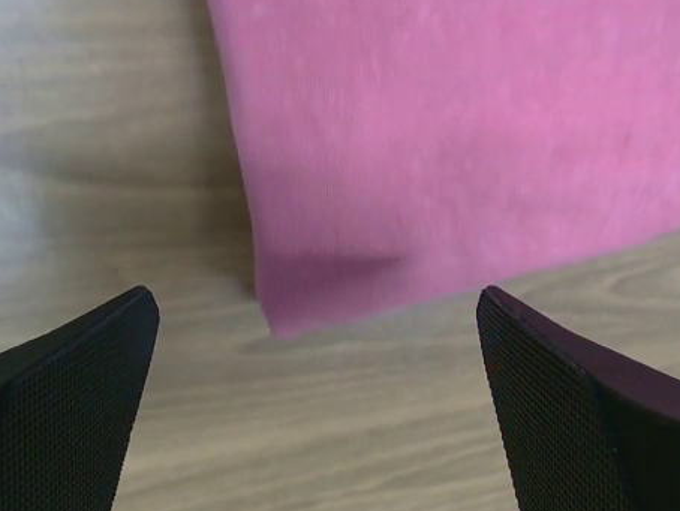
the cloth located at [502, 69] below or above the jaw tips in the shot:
Above
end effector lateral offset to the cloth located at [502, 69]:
Right 50 mm
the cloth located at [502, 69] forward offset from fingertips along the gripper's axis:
51 mm
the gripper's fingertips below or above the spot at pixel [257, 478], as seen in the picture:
Above
